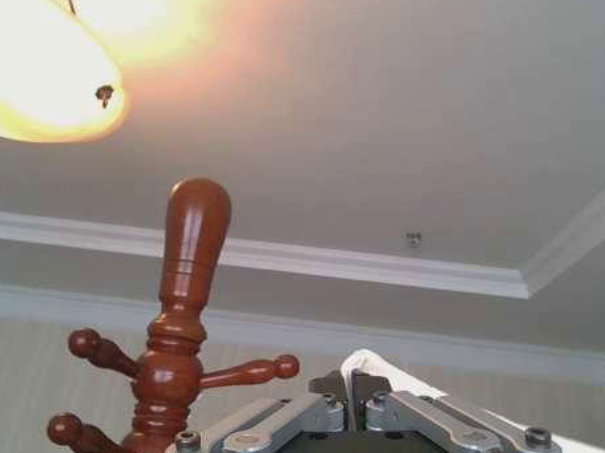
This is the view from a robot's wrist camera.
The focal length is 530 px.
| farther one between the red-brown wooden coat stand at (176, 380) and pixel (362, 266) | Pixel (362, 266) |
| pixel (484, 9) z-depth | 1.4 m |
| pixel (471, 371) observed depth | 3.7 m |
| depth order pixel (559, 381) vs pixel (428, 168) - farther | Pixel (559, 381) |
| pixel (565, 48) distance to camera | 1.5 m |
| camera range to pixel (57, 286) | 3.7 m |
